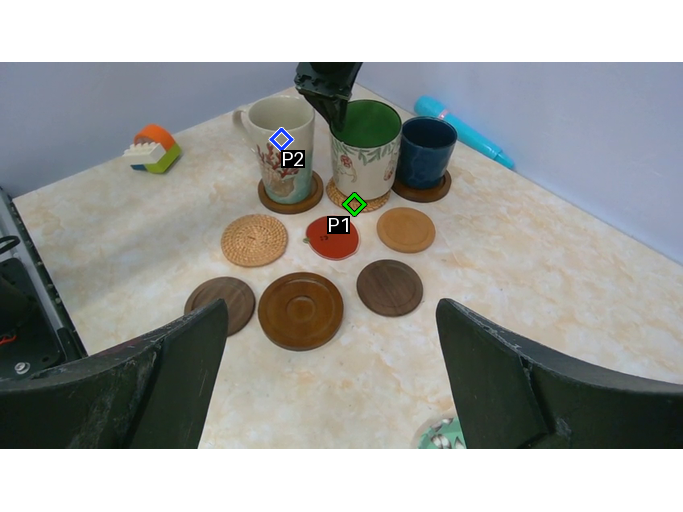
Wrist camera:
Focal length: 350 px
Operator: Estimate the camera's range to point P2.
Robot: 0.455 metres
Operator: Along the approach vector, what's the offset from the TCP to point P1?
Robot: 0.351 metres
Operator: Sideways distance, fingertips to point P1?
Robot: right 0.026 metres
